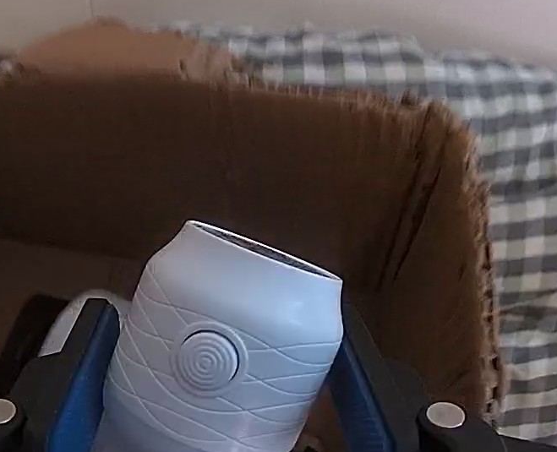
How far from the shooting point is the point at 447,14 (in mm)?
282

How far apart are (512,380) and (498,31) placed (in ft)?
0.658

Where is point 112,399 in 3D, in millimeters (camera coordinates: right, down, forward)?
(-30, 33, 90)

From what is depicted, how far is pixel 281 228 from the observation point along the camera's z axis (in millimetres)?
240

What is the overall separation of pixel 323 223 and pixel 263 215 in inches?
1.06

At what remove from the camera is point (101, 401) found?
9.4cm

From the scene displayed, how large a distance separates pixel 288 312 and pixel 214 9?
25.8 centimetres

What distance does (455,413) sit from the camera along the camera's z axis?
0.080m

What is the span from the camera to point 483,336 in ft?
0.415

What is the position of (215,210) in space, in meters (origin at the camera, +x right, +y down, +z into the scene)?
(-0.028, -0.007, 0.235)

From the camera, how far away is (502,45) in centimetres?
28.9

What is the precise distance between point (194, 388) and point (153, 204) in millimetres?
166

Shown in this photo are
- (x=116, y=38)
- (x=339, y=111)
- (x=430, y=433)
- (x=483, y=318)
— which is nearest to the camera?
(x=430, y=433)

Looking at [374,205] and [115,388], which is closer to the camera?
[115,388]

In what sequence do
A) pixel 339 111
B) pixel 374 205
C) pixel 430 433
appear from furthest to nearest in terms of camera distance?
pixel 374 205
pixel 339 111
pixel 430 433

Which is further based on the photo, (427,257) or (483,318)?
(427,257)

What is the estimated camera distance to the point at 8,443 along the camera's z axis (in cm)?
6.7

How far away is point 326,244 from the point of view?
0.802 feet

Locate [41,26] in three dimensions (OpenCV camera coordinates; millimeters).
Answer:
(-161, -135, 312)

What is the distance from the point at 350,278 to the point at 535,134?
0.402ft

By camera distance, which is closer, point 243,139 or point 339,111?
point 339,111

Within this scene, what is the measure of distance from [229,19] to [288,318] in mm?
258

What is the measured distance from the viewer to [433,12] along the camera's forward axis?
0.283 m
